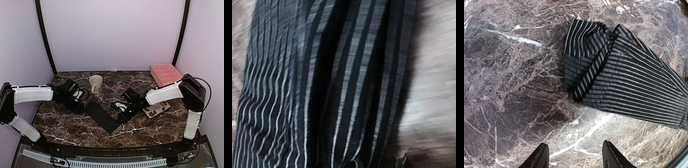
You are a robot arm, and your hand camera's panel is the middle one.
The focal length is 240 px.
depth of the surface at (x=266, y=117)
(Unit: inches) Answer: 5.4 in.
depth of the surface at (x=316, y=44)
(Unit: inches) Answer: 3.8 in.
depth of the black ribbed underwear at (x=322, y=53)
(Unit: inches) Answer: 3.9 in.
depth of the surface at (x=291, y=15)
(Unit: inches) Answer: 4.5 in.
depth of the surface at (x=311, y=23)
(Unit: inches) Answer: 3.9 in.
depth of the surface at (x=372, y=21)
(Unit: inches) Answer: 3.3 in.
